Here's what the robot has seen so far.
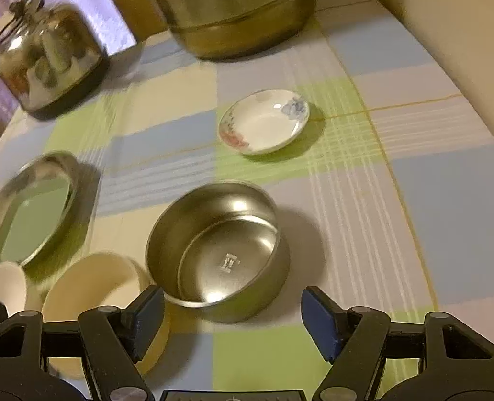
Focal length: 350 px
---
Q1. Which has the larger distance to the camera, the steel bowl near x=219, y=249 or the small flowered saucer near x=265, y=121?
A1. The small flowered saucer is farther.

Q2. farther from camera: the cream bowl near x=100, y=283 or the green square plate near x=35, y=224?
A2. Farther: the green square plate

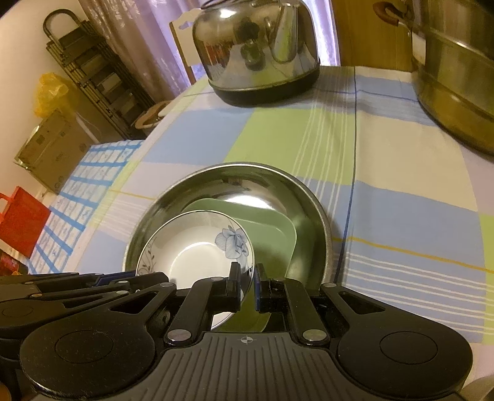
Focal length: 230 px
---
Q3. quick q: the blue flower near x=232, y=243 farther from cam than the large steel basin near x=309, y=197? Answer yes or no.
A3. No.

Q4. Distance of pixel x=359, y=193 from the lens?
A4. Estimated at 0.232 m.

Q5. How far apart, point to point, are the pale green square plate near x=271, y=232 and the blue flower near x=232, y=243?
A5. ~0.068 m

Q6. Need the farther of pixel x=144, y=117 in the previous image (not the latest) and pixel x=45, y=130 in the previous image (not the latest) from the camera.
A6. Pixel x=45, y=130 in the previous image (not the latest) is farther.

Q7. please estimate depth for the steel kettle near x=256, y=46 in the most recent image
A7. Approximately 0.291 m.

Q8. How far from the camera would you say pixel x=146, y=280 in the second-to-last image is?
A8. It's 0.269 m away.

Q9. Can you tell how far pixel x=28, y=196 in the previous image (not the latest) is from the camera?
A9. Around 0.487 m.

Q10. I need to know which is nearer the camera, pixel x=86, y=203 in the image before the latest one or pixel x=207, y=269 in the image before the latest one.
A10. Pixel x=207, y=269 in the image before the latest one is nearer the lens.

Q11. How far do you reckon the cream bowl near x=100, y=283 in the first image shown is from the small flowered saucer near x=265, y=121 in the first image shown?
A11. That's roughly 0.253 m.

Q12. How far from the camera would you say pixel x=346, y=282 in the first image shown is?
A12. It's 0.266 m away.

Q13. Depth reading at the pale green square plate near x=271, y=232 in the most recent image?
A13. Its depth is about 0.226 m.

